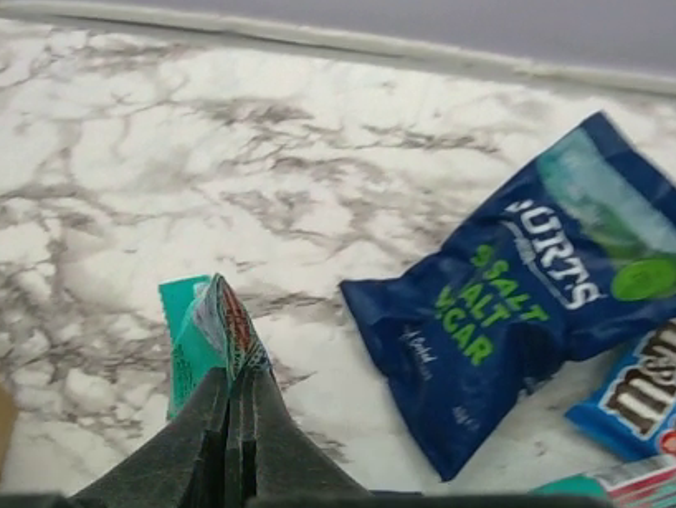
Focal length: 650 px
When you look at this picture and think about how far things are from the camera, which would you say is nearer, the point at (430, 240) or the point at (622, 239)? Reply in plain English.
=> Between the point at (430, 240) and the point at (622, 239), the one that comes first in depth is the point at (622, 239).
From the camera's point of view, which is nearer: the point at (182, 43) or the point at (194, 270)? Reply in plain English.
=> The point at (182, 43) and the point at (194, 270) differ in depth, and the closer of them is the point at (194, 270).
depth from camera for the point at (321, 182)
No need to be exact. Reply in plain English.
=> Measured from the camera, the point at (321, 182) is 48 centimeters away.
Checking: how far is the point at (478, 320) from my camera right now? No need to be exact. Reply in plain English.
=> Along the camera's viewing axis, the point at (478, 320) is 34 centimeters out.
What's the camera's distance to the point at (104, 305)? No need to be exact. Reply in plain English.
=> The z-distance from the camera to the point at (104, 305) is 42 centimeters.
